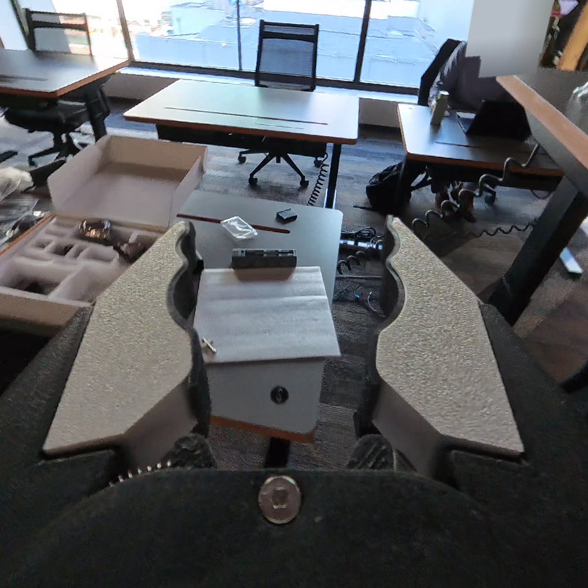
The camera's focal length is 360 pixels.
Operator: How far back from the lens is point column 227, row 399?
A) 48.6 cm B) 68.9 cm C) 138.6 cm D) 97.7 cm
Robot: B
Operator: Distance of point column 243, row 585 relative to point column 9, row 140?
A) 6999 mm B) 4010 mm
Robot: B
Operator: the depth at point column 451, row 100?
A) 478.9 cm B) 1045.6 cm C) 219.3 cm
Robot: C
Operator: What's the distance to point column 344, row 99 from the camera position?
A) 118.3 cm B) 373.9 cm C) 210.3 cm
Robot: C
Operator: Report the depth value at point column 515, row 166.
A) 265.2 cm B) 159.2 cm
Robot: B
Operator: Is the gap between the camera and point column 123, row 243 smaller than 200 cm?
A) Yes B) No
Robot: A
